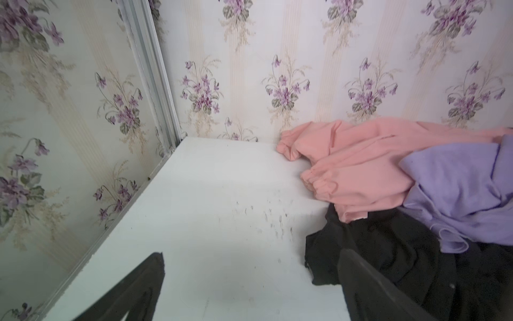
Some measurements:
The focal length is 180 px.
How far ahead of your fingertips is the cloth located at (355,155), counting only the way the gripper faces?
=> 246 mm.
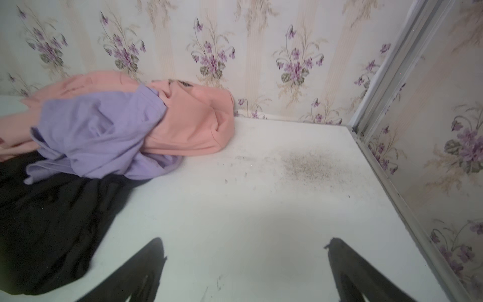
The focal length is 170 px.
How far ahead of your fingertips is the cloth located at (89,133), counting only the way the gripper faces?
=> 200 mm.
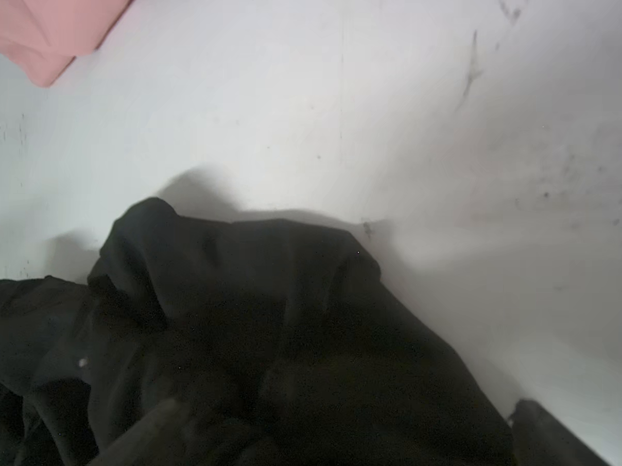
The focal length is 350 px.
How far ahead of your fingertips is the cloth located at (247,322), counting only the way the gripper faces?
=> 73 mm.
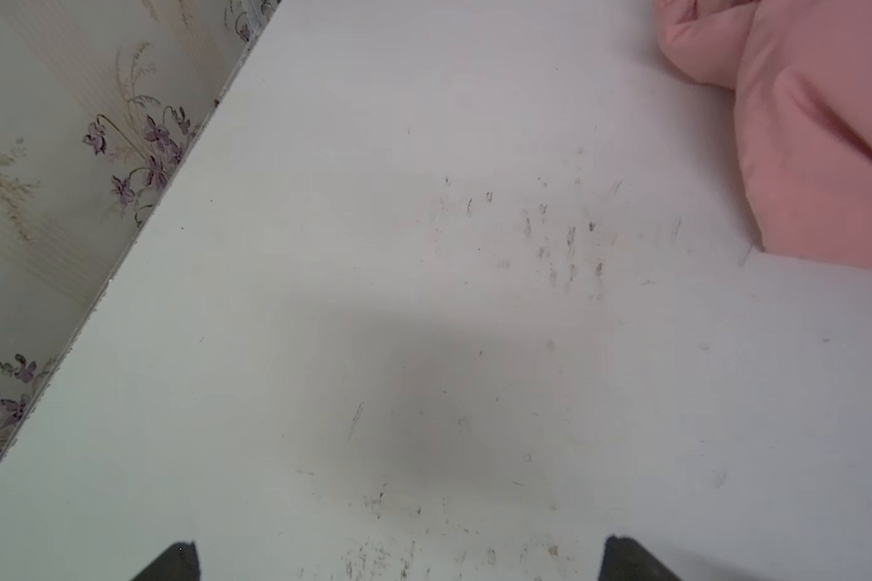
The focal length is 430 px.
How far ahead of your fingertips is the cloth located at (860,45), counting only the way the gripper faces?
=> 159 mm.
